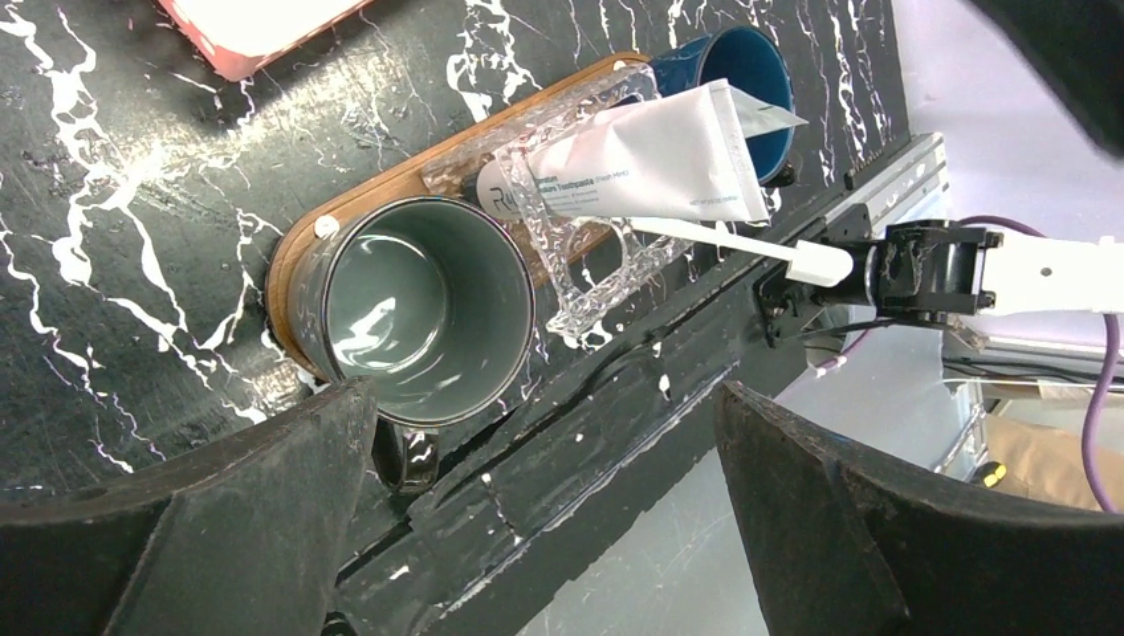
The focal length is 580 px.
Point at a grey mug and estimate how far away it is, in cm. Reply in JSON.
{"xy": [424, 305], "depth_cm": 30.4}
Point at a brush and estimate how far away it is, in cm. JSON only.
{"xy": [742, 243], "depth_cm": 29.0}
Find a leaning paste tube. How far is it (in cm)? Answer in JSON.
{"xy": [636, 166], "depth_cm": 21.3}
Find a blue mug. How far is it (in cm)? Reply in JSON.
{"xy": [742, 66], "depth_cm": 34.5}
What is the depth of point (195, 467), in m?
0.086
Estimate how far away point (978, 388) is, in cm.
83.3
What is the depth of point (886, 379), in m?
0.675
